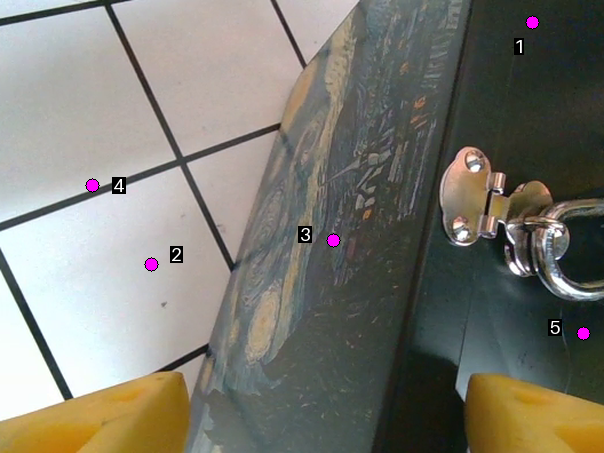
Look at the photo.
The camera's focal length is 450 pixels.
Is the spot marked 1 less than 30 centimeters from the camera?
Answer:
Yep.
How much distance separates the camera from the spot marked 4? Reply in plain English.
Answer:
About 24.1 centimeters from the camera.
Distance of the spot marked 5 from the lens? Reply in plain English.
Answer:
The camera is 10.8 centimeters from the spot marked 5.
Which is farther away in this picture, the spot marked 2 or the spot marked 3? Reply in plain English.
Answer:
I think the spot marked 2.
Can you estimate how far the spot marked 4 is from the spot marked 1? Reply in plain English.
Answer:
About 21.4 centimeters.
